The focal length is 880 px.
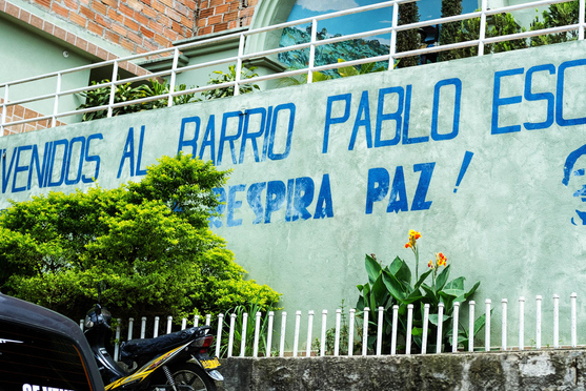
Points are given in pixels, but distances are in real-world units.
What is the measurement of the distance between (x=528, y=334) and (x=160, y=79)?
12.1m

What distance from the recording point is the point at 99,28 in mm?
17801

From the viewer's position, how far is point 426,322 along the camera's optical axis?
6.68m

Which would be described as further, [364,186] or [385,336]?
[364,186]

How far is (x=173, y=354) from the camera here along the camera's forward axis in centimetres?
737

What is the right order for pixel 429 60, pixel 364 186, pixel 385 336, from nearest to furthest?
pixel 385 336, pixel 364 186, pixel 429 60

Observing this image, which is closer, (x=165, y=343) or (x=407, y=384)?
(x=407, y=384)

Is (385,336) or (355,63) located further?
(355,63)

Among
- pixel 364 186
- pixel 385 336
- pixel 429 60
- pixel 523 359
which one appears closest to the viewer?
pixel 523 359

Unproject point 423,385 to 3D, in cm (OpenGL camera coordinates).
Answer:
(85, -123, -566)

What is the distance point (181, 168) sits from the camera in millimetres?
9275

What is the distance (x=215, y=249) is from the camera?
951 cm

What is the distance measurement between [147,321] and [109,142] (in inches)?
129

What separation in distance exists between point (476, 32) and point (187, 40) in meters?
7.62

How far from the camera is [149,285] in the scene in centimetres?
871

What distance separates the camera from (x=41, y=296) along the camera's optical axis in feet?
30.5

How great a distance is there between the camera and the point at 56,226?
31.8 feet

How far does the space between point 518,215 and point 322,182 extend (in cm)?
223

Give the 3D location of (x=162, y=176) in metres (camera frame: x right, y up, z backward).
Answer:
(-1.37, 0.20, -9.25)

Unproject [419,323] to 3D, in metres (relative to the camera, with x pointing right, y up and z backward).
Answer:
(1.12, -1.14, -7.74)

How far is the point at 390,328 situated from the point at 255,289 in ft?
6.29

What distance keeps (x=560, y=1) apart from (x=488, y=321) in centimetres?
401

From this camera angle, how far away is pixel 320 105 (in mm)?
9686
